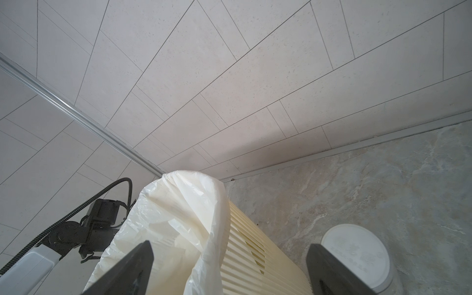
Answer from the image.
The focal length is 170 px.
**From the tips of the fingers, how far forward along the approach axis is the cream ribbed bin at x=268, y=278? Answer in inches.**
2.4

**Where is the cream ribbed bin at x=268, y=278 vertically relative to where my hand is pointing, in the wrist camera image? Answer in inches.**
5.2 down

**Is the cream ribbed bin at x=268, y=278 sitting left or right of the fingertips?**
right

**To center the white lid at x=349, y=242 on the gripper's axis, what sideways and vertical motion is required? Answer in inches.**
5.5 right, 3.2 down

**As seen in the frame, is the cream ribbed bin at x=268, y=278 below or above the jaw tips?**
below

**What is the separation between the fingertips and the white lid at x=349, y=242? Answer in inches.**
6.9

